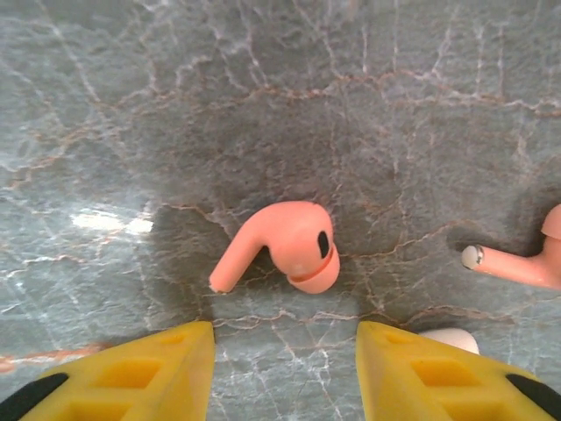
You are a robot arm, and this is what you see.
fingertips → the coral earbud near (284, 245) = 1.5 inches
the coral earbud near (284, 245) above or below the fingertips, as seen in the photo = above
